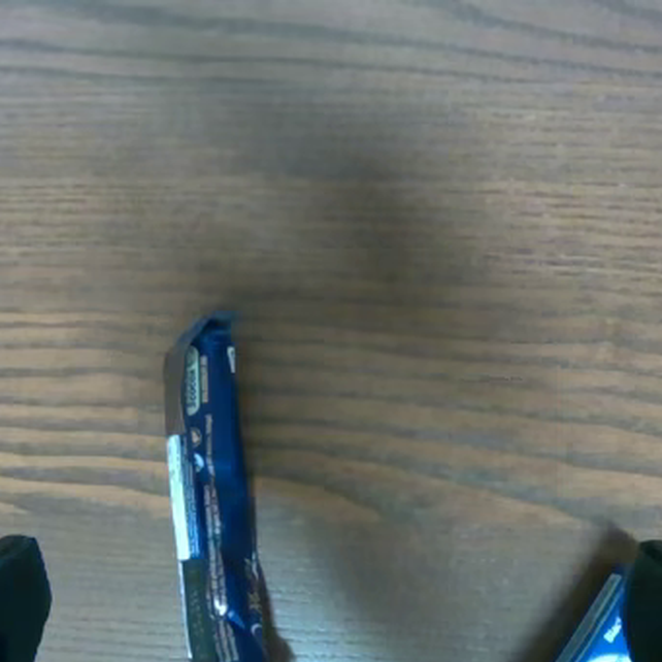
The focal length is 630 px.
Am I, at my fingertips, closer than 280 mm to the thin blue packet near (210, 488)? (yes/no) yes
